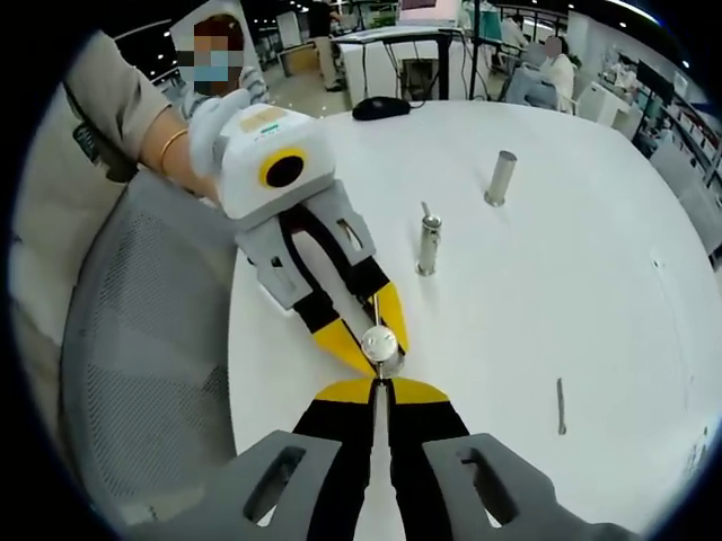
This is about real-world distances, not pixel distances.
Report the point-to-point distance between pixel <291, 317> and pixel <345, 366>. That's roughly 6.7 centimetres.
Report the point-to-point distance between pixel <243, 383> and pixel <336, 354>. That's roughly 11.3 centimetres.
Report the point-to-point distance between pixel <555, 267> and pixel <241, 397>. That's roughly 32.7 centimetres.
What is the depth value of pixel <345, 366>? Its depth is about 17.7 centimetres.
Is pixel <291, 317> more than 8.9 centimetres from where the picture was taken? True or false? True
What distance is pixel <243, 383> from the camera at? That's 17.5 centimetres.
